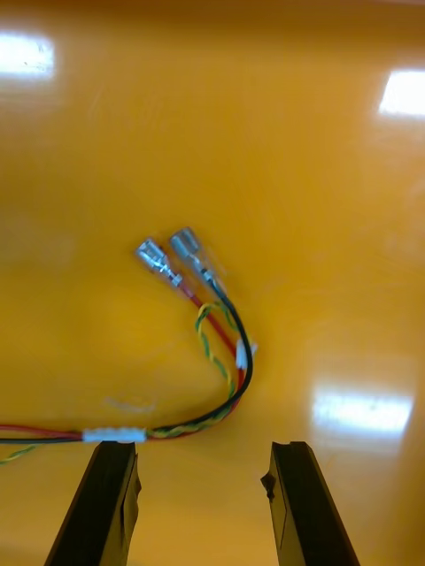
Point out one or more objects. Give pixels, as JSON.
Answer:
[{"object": "cable", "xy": [250, 358]}]

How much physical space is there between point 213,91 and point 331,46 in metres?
0.030

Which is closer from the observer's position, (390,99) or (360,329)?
(390,99)

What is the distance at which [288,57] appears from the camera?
0.086 metres

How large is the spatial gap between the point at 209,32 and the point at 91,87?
0.110 feet

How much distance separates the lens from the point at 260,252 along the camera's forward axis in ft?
0.345

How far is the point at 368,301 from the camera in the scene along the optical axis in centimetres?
10.8

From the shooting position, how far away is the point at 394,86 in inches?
3.42

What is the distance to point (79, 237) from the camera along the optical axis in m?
0.108

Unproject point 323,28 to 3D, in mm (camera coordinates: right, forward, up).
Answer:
(29, 84, 62)

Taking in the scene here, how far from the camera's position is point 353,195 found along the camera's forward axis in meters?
0.097

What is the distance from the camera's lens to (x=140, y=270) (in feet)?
0.361

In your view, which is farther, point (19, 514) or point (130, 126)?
point (19, 514)

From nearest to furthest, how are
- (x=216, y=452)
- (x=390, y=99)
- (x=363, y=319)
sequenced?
(x=390, y=99), (x=363, y=319), (x=216, y=452)

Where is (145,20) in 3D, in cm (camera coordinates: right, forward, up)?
(-1.5, 8.6, 6.5)

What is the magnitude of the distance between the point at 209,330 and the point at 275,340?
0.87 inches

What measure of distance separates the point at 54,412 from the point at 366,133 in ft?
0.464

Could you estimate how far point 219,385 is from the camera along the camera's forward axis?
124 mm
